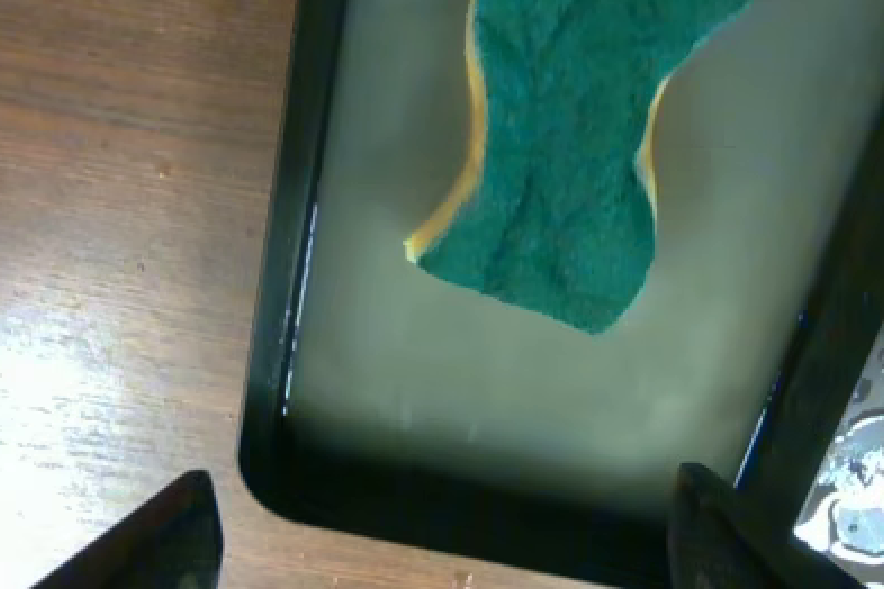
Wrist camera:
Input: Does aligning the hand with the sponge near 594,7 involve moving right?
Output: Yes
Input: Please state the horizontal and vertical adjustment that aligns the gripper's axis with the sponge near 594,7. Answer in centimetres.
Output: 4.1 cm right, 4.3 cm up
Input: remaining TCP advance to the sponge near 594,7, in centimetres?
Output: 14.0 cm
